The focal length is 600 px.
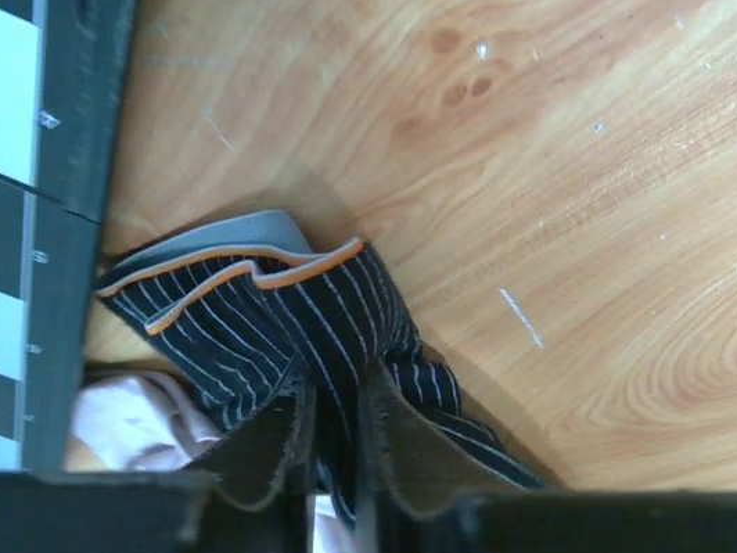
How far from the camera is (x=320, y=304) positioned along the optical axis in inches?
5.22

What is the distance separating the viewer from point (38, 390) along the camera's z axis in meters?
0.168

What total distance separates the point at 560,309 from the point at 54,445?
16.0 centimetres

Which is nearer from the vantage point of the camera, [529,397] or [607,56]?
[607,56]

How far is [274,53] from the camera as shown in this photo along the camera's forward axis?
0.120 metres

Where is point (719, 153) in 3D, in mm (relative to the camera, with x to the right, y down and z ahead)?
(70, -25, 122)

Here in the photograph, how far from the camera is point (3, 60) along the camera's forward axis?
10.5 cm

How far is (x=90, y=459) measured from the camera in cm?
22.7

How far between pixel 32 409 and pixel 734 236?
193 millimetres

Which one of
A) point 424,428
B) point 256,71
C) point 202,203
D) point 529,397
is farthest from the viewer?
point 529,397

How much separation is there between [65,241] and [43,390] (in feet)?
0.201

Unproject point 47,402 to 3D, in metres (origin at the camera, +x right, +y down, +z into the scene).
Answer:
(-0.095, 0.037, 0.172)

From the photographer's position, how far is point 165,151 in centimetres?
13.7

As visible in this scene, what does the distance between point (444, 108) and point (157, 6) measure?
0.060m

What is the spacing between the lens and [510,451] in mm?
186

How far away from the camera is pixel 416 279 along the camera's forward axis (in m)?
0.152

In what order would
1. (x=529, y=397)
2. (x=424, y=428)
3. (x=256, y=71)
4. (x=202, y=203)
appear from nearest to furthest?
(x=424, y=428), (x=256, y=71), (x=202, y=203), (x=529, y=397)

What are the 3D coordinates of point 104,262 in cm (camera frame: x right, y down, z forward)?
(-7.3, -0.4, 16.1)

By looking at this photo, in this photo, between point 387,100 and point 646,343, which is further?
point 646,343

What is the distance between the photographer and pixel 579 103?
0.391 ft

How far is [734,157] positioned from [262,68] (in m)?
0.097

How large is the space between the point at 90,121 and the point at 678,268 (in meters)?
0.130

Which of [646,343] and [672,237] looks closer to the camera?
[672,237]
